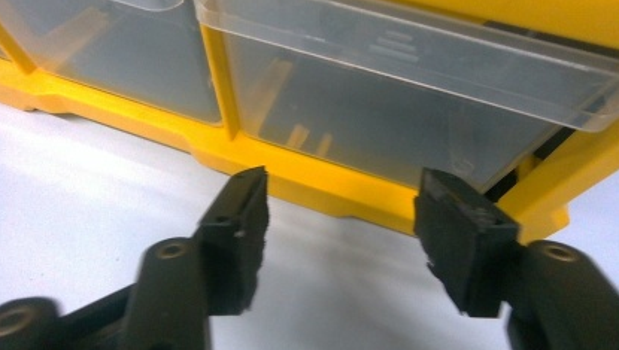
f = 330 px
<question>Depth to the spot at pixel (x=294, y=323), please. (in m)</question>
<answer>Along the camera's viewing axis, the spot at pixel (x=294, y=323) is 0.136 meters out.</answer>
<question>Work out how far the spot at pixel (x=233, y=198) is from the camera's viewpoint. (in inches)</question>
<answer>From the viewpoint of this photo, the spot at pixel (x=233, y=198) is 3.3 inches away.</answer>
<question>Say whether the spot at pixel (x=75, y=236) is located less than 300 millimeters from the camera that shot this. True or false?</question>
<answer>true</answer>
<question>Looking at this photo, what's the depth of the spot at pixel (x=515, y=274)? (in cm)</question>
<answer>The range from the camera to the spot at pixel (x=515, y=274) is 6.8 centimeters.</answer>
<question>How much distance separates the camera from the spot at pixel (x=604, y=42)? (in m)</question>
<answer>The spot at pixel (x=604, y=42) appears at a camera distance of 0.070 meters.</answer>
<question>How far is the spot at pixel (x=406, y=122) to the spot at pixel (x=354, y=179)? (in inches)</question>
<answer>Going straight from the spot at pixel (x=406, y=122) to the spot at pixel (x=354, y=179) covers 1.6 inches.</answer>
